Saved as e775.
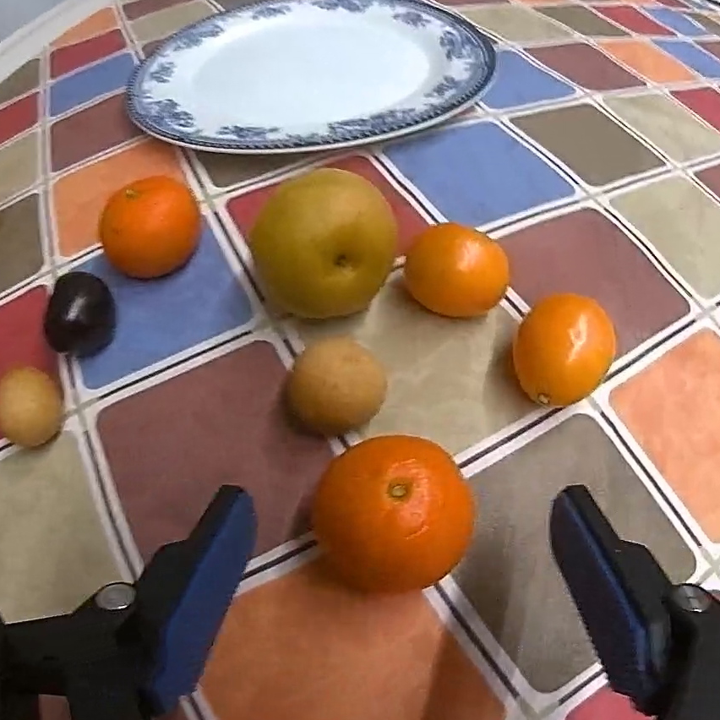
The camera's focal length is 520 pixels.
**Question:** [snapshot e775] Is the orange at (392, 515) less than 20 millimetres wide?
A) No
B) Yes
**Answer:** A) No

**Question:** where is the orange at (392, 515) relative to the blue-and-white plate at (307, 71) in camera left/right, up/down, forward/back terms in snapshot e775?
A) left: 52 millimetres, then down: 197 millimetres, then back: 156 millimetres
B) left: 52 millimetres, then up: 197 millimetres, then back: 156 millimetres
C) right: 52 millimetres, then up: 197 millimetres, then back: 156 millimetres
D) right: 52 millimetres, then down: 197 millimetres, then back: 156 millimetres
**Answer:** D) right: 52 millimetres, then down: 197 millimetres, then back: 156 millimetres

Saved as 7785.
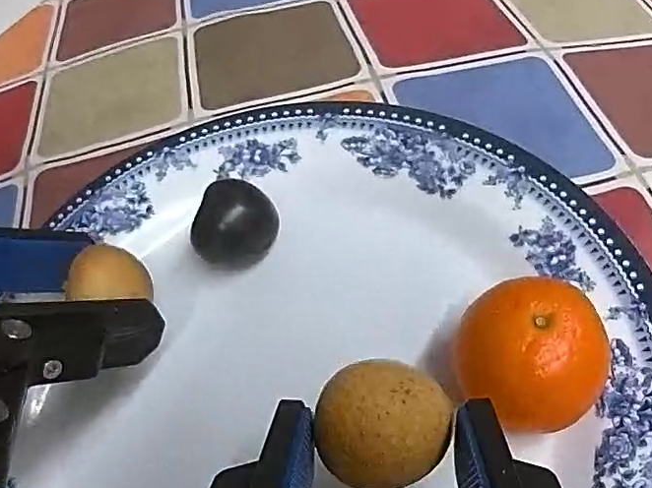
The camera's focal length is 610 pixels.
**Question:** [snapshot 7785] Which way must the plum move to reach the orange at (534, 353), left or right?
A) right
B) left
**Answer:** A) right

